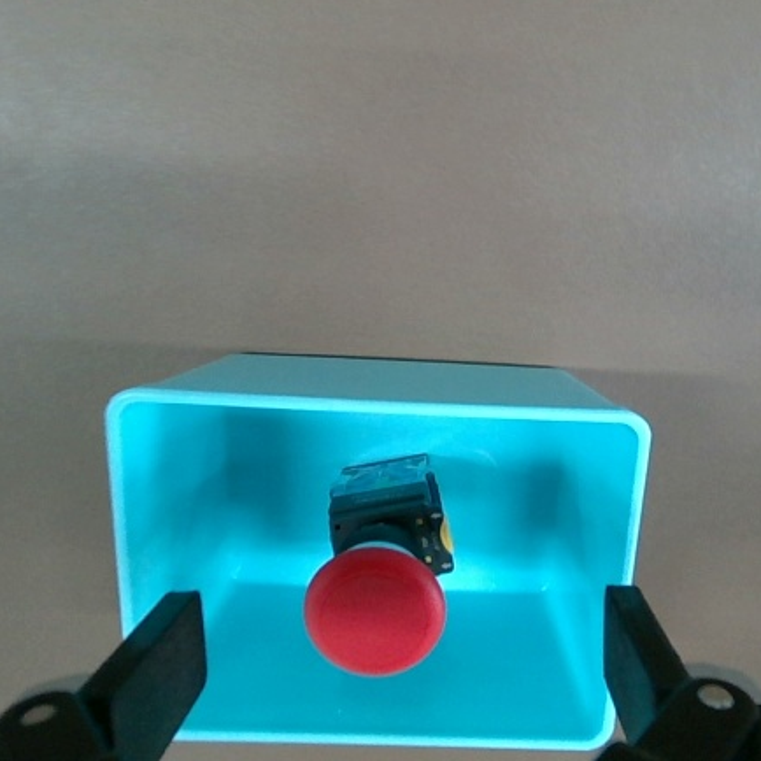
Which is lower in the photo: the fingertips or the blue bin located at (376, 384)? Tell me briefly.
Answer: The fingertips are lower in the photo.
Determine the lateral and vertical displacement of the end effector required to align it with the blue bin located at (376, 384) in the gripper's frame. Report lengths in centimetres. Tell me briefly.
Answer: The gripper should go 1.2 centimeters left and 4.8 centimeters up.
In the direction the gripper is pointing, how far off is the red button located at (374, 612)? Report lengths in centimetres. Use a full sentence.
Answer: In the pointing direction, the distance still to close between the jaws and the red button located at (374, 612) is 1.5 centimeters.
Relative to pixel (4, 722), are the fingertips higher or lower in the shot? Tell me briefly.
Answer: In the shot, the fingertips appear higher than pixel (4, 722).
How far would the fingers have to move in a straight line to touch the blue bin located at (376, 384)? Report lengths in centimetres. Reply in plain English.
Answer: Distance from the fingertips to the blue bin located at (376, 384): 6.3 centimeters.
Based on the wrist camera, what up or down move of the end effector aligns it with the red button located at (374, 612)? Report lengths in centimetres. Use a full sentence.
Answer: According to the wrist camera, the red button located at (374, 612) sits relative to the claw's center line at 1.0 centimeters down.
